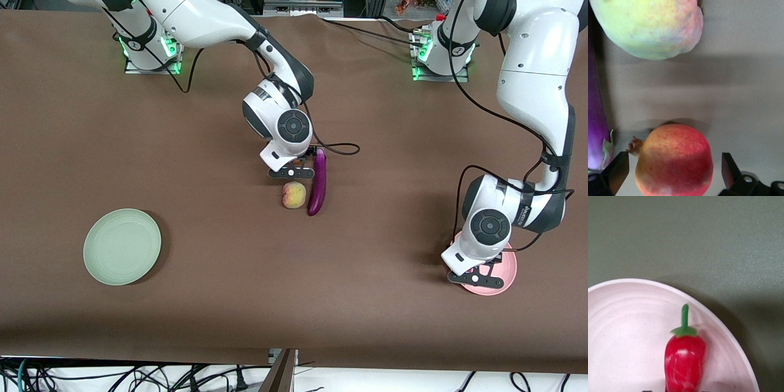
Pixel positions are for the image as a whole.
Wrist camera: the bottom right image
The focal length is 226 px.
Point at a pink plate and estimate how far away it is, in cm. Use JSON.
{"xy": [601, 350], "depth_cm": 20.4}
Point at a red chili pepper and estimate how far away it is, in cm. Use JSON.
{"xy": [684, 368], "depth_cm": 15.3}
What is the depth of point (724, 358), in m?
0.170
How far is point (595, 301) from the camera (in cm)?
18.7
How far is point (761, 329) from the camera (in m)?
0.166
